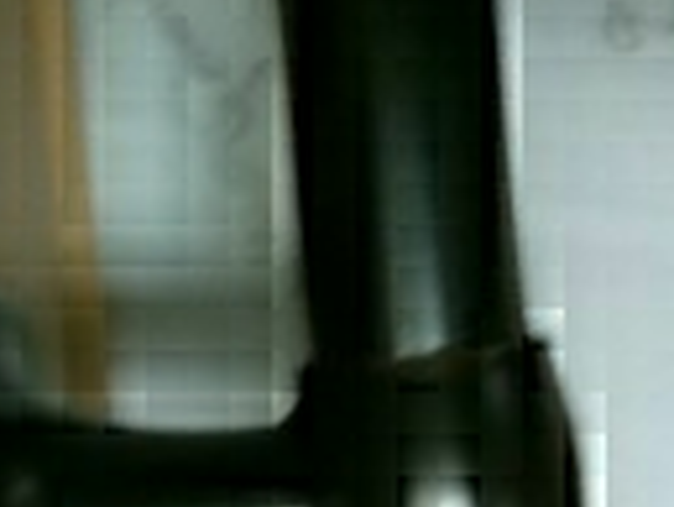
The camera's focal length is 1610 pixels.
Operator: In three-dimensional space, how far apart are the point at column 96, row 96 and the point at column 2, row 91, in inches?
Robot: 1.9 inches
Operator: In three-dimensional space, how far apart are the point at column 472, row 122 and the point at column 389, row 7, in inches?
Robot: 0.5 inches
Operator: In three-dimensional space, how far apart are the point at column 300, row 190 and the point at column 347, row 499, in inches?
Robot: 1.2 inches
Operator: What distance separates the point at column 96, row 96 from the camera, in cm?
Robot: 24.7 centimetres
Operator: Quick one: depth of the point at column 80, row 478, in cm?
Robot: 15.0 centimetres
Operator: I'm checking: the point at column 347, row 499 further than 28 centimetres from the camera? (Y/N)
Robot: N
